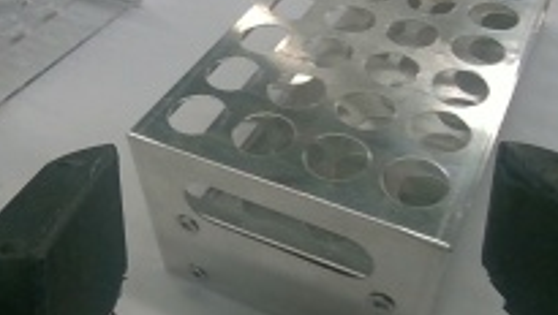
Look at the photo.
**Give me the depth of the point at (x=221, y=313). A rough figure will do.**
~9 in

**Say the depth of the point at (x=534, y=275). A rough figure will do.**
~4 in

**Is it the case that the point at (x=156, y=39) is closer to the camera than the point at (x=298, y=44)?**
no

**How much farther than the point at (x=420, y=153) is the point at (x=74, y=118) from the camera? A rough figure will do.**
~5 in

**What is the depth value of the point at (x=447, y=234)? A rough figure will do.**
~6 in

